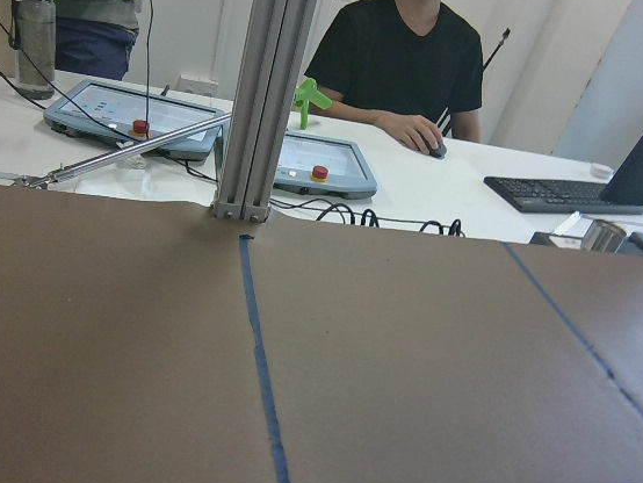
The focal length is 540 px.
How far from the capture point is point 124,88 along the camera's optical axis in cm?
111.4

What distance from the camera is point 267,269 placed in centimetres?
60.4

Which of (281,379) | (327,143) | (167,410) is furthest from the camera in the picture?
(327,143)

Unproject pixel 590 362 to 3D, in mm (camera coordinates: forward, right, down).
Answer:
(615, 305, 138)

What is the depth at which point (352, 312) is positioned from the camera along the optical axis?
581 millimetres

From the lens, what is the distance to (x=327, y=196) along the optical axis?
1.00 m

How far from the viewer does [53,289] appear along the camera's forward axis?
0.50 meters

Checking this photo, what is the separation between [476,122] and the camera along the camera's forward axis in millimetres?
1662

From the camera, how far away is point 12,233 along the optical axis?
0.55 metres

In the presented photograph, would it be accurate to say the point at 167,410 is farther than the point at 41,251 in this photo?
No

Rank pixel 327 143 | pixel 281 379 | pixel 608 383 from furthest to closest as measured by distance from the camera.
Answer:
pixel 327 143, pixel 608 383, pixel 281 379

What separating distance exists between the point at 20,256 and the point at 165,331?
0.17 metres

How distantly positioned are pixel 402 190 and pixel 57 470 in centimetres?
87.5

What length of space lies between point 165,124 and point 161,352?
0.66 metres

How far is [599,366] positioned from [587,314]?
4.19 inches

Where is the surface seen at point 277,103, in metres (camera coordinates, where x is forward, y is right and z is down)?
(0.589, -0.048, -0.151)

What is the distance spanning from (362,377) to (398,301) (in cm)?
13.7

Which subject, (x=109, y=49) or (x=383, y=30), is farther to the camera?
(x=383, y=30)

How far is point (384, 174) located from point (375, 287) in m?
0.58

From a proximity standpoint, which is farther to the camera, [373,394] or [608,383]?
[608,383]

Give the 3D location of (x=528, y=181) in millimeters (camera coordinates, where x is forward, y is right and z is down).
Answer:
(1313, 504, -146)

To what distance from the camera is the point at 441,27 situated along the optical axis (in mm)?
1500

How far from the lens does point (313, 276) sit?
61.7 cm
